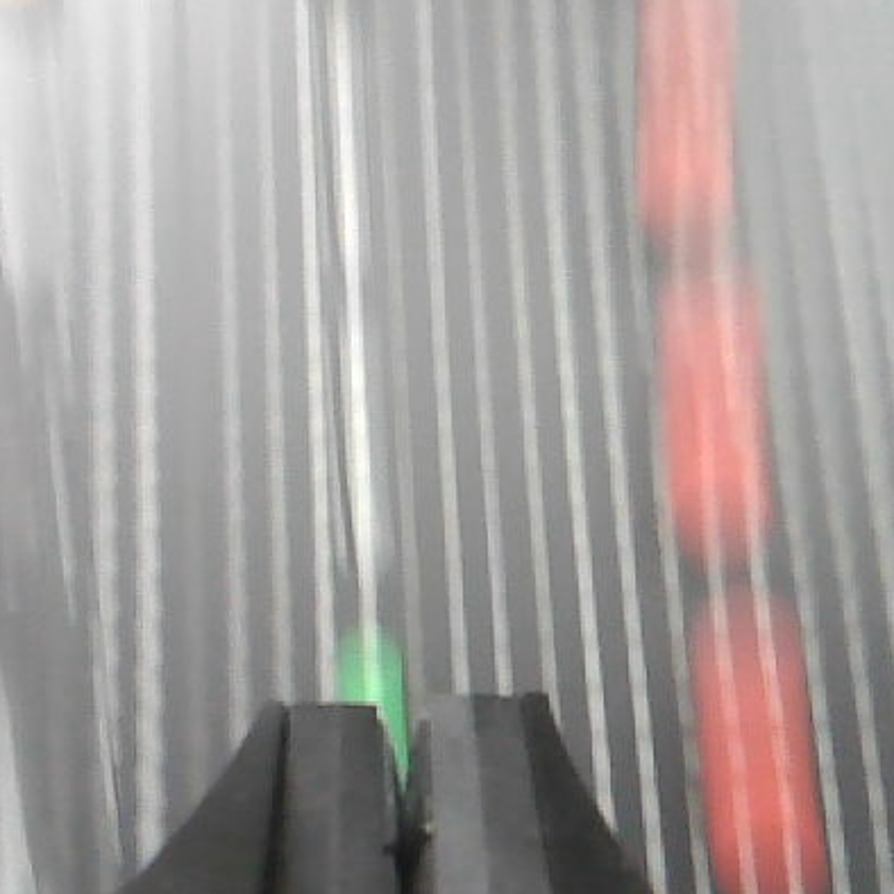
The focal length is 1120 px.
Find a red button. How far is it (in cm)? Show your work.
Position in the image: (740, 799)
Opposite edges: (702, 763), (810, 750)
Size in the image = √((810 - 702)² + (763 - 750)²) = 109 px
Actual size ≈ 3.8 cm
Depth = focal length × actual size / size in the image = 1120 × 3.8 / 109 = 39.0 cm
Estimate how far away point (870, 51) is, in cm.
46.0
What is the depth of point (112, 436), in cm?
42.6
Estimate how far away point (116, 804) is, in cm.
39.8
